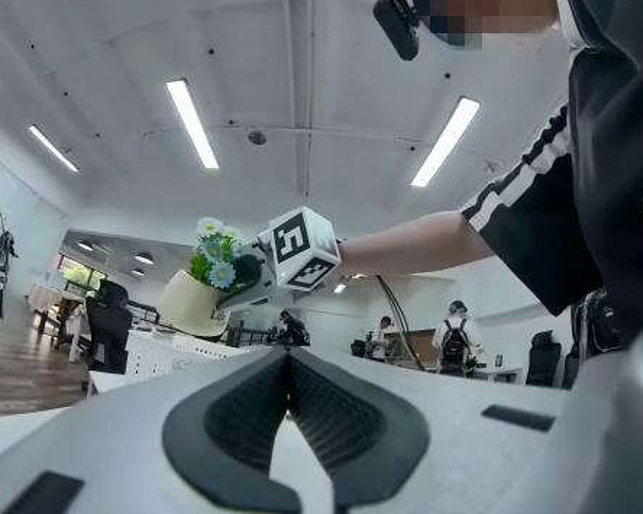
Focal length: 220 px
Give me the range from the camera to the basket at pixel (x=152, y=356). 0.32 meters
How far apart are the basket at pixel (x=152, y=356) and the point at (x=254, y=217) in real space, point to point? 3.42 meters
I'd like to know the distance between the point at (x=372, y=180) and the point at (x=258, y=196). 1.96 meters
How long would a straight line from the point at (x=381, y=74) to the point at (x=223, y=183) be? 3.14 meters
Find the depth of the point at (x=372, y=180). 3.31 meters
